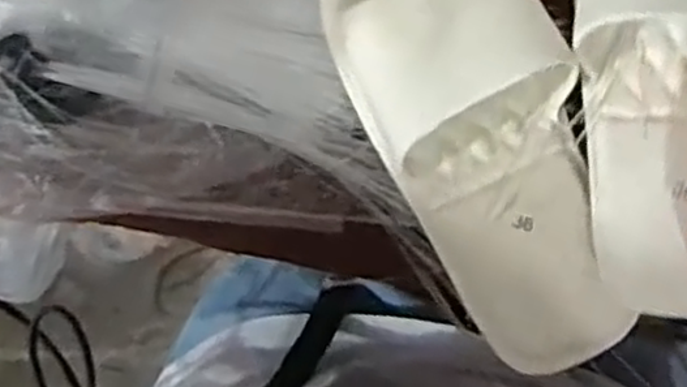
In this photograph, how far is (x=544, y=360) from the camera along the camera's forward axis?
414 mm

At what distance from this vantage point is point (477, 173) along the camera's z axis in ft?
1.400

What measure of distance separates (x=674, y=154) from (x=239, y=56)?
0.214 m

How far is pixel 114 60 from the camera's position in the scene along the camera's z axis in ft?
1.476

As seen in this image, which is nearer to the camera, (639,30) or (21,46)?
(639,30)

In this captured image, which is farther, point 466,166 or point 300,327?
point 300,327

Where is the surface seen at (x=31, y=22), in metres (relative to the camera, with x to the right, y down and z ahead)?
(-0.146, -0.082, 0.448)

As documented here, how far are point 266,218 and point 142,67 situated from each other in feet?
0.310

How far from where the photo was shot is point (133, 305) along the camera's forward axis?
129.7 cm

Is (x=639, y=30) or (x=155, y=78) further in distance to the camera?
(x=155, y=78)

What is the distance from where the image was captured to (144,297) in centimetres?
129.9

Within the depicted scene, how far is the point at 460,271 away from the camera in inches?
16.66

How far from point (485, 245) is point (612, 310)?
6.6 cm

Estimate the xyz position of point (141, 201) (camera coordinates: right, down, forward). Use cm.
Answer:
(-9.7, 0.3, 45.9)

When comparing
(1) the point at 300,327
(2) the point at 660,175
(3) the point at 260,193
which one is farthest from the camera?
(1) the point at 300,327

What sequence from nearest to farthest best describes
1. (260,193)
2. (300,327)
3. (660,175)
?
(660,175)
(260,193)
(300,327)

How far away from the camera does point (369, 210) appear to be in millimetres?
442

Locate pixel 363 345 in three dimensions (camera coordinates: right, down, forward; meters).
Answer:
(0.015, 0.104, 0.627)

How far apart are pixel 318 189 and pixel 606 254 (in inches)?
5.60

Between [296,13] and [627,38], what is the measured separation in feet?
0.530

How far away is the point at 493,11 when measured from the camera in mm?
402

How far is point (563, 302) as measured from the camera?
0.413 m
